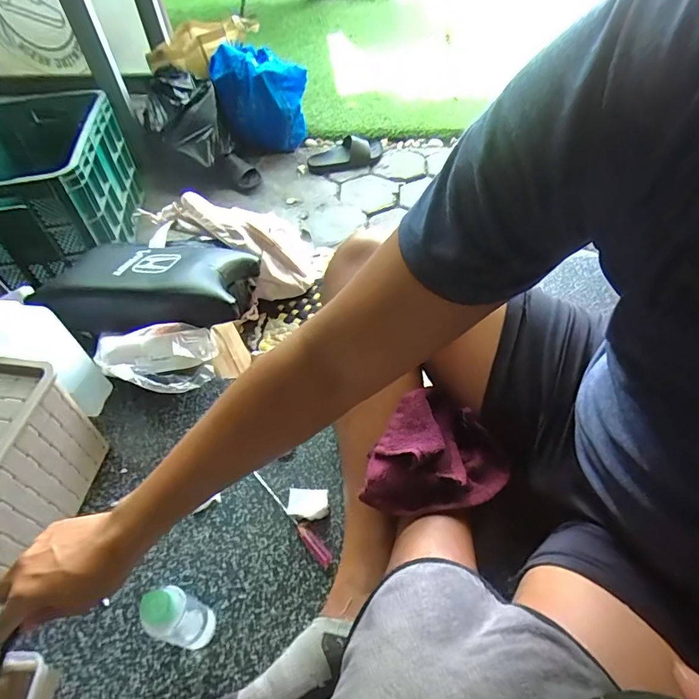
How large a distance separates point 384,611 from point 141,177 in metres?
1.585

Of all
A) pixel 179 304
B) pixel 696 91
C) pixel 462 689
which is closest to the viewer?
pixel 696 91

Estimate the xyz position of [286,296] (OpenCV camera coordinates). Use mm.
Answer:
(-146, -123, 1042)

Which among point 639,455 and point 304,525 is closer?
point 639,455

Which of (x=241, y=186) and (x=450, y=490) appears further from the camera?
(x=241, y=186)

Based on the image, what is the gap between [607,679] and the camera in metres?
0.283

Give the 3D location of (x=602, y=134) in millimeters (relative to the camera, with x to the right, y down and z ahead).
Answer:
(123, -105, 220)

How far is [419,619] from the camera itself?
0.343 m

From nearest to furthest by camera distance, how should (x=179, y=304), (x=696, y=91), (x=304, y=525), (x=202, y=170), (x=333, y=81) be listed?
(x=696, y=91), (x=304, y=525), (x=179, y=304), (x=202, y=170), (x=333, y=81)

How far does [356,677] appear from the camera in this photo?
0.317 m

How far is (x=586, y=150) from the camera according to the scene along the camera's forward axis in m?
0.226

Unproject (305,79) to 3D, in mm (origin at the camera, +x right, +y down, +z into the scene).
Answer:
(-165, -1006, 1686)

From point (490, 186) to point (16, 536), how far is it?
23.44 inches

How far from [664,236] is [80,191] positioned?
116.6 centimetres

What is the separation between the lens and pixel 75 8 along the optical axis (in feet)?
3.960

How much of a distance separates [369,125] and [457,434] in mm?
1568

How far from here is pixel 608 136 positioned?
8.63 inches

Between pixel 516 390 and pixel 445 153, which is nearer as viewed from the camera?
pixel 516 390

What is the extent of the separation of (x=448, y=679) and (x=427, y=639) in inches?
1.45

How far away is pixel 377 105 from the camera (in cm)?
184.5

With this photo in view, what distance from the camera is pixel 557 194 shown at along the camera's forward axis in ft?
0.789

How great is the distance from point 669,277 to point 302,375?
263 mm

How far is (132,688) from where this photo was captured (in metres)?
0.487
